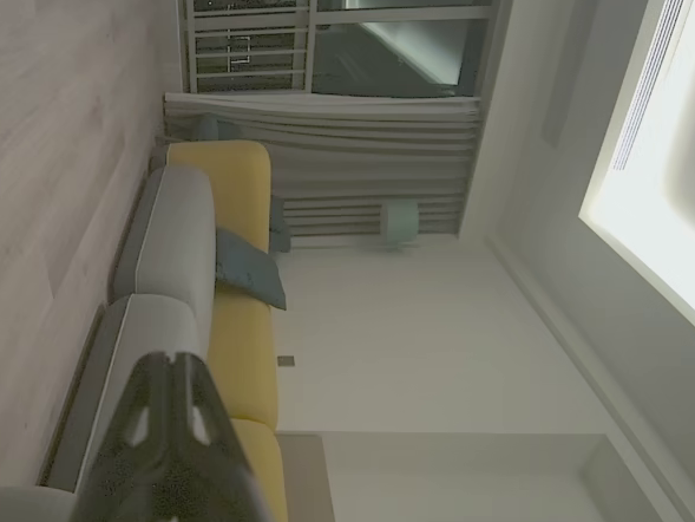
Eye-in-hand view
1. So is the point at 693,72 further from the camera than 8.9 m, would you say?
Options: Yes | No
No
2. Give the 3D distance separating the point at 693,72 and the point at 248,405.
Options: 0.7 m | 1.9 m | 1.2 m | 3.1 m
3.1 m
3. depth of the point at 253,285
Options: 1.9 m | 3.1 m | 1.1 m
3.1 m
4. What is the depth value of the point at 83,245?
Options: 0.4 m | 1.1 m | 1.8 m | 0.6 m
1.8 m
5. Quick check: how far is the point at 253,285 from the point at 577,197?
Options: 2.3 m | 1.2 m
2.3 m
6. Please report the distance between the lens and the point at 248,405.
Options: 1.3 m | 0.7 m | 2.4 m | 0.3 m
2.4 m
